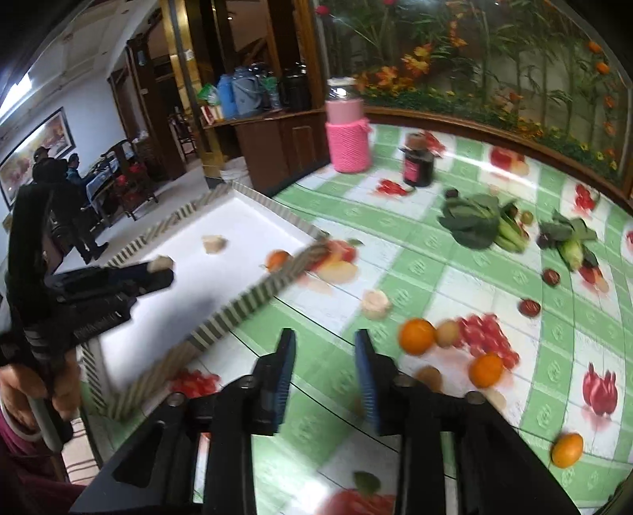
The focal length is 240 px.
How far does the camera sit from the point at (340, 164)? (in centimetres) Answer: About 43.0 cm.
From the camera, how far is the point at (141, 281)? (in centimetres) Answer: Close to 15.3 cm.
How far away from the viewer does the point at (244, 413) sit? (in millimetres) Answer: It's roughly 62 mm from the lens.
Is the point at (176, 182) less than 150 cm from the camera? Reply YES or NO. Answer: NO
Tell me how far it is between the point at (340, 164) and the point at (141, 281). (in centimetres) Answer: I'd say 39.1 cm.
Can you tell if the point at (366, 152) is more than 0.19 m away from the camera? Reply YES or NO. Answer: YES
